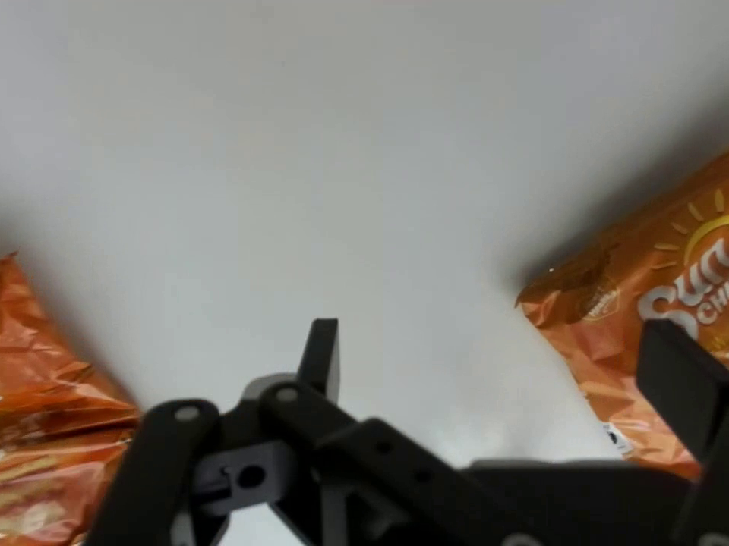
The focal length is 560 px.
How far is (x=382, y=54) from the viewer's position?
0.231m

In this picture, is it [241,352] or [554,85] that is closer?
[554,85]

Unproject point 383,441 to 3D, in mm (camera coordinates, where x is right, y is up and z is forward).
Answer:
(3, -28, 92)

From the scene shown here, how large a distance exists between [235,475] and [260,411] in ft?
0.046

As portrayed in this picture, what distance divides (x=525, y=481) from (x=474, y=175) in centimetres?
17.9

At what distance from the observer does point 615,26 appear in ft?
0.770

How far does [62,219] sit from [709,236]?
0.907 feet

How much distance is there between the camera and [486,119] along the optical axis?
24.2 cm

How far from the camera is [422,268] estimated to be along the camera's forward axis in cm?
26.1

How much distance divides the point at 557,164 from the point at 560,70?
0.131 feet

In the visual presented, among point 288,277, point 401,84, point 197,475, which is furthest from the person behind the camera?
point 288,277

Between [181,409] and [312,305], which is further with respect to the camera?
[312,305]

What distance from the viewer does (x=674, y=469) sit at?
0.261 metres

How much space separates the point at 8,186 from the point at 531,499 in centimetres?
23.9

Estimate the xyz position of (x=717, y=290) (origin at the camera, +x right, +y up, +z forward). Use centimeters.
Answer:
(15.6, -0.8, 23.9)

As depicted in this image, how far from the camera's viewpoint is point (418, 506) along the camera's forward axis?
0.255 ft

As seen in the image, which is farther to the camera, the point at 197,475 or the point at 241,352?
the point at 241,352

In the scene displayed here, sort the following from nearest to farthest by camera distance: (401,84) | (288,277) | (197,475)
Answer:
1. (197,475)
2. (401,84)
3. (288,277)

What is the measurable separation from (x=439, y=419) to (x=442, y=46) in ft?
0.591

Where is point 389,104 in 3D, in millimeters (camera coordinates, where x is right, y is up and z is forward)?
(11, 72, 238)

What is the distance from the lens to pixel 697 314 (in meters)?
0.239

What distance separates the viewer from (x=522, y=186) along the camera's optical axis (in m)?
0.253

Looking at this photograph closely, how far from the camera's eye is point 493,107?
0.241 metres
